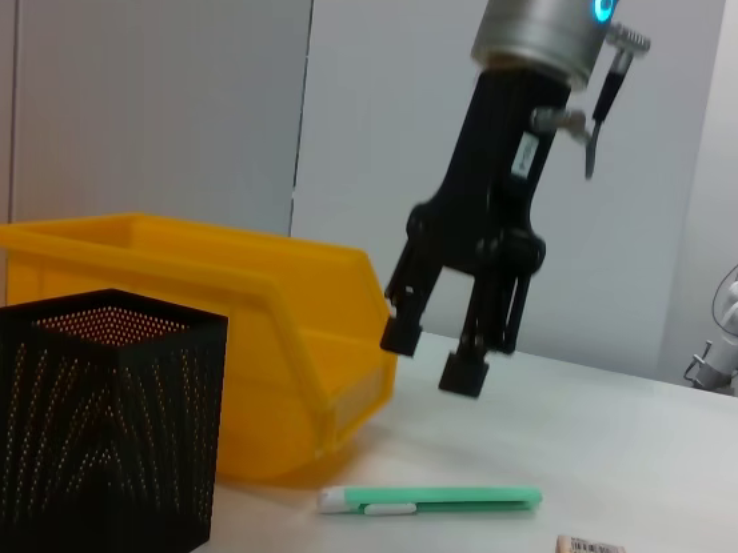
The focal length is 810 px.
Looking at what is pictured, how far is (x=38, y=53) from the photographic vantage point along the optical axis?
1.724 feet

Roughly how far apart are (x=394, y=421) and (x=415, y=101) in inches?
15.53

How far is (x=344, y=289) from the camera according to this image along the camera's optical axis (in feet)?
1.771

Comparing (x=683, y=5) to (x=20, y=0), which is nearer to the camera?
(x=20, y=0)

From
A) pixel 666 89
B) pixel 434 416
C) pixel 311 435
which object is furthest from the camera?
pixel 666 89

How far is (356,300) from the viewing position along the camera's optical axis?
539 millimetres

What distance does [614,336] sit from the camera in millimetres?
821

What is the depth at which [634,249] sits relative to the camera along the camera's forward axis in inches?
31.71

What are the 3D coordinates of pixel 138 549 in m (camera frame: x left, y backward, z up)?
(0.097, -0.339, -0.115)

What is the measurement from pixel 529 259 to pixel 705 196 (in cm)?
212.1

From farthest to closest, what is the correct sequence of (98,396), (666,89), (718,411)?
(666,89) → (718,411) → (98,396)

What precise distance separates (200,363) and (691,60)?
0.607 metres

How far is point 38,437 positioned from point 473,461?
28.1cm

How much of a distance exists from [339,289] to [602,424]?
9.25 inches

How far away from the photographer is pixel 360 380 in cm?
47.3

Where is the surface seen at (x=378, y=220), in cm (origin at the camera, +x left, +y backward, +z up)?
(-1.0, -87.5, 6.1)

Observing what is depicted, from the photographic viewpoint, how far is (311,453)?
42.9 centimetres

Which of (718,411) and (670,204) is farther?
(670,204)

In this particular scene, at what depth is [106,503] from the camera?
318 mm

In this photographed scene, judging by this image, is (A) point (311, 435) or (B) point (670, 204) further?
(B) point (670, 204)

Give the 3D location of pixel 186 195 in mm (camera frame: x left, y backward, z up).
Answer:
(159, -706, 71)

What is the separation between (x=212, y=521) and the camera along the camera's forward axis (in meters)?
0.406

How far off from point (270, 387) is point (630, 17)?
55.0 cm
